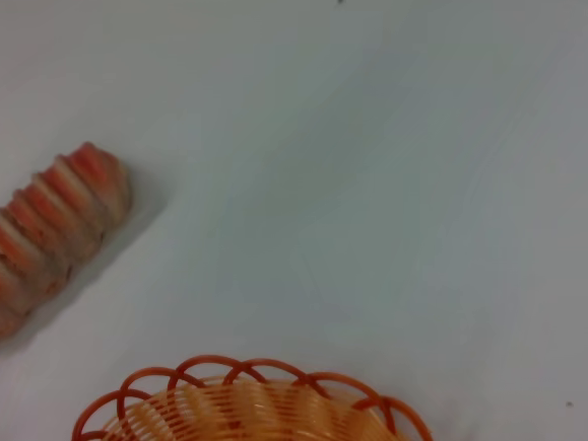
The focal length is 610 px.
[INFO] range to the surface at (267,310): 0.333 metres
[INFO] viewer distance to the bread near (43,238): 0.361 metres
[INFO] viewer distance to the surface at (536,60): 0.361 metres
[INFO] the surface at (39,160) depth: 0.441 metres
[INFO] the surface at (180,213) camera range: 0.382 metres
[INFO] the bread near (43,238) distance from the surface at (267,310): 0.139 metres
